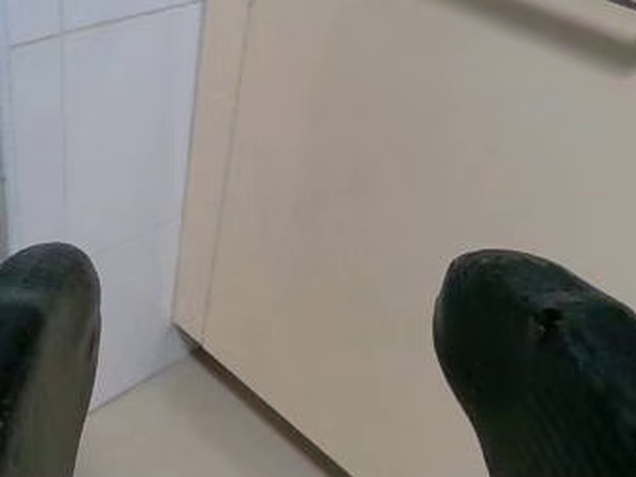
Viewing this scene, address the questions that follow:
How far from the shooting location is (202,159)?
88.9cm

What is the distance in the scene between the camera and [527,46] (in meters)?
0.590

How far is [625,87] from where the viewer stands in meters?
0.559

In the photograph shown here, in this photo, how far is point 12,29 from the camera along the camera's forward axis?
23.92 inches

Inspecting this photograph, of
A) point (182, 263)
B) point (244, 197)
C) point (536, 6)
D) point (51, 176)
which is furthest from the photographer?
point (182, 263)

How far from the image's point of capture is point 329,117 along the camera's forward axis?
0.743m

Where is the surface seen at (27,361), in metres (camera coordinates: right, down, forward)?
(-0.027, 0.011, 0.067)

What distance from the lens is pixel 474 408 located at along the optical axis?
9.6 centimetres

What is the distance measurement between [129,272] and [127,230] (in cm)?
6.7

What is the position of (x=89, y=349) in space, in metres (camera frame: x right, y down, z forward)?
(-0.030, 0.015, 0.097)

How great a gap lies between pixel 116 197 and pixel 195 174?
12.3 cm

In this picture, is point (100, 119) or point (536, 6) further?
point (100, 119)

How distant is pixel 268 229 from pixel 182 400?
0.333m

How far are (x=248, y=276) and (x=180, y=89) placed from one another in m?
0.250

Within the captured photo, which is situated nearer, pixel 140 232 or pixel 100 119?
pixel 100 119

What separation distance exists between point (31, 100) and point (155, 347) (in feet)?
1.542

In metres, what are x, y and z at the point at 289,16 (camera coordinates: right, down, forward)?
(-0.027, -0.213, 0.720)

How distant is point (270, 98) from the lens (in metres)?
0.780

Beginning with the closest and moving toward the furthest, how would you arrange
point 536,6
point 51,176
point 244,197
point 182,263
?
point 536,6, point 51,176, point 244,197, point 182,263

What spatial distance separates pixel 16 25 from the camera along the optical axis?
0.610 m

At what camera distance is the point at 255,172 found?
843mm

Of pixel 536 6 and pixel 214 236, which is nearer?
pixel 536 6

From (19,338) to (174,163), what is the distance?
2.683 feet
